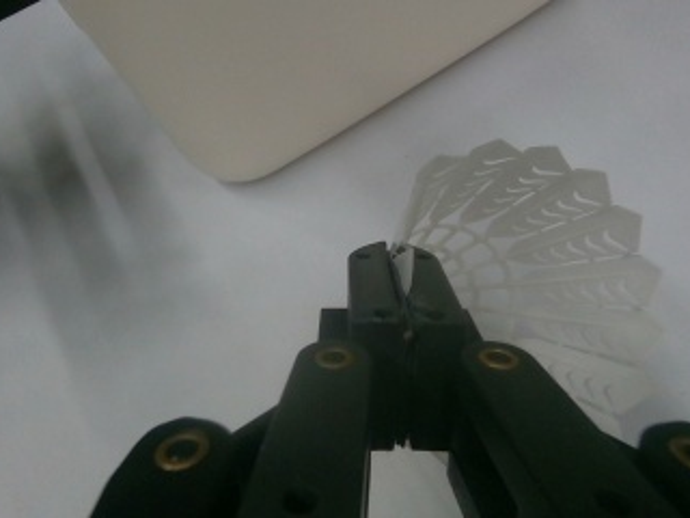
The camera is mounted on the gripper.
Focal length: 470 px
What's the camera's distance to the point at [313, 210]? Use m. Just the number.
0.227
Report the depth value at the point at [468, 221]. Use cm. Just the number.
15.5
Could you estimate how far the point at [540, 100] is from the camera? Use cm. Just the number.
23.5
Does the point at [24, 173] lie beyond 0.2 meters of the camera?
Yep.
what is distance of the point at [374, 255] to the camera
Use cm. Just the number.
11.7
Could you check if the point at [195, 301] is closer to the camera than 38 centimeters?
Yep.
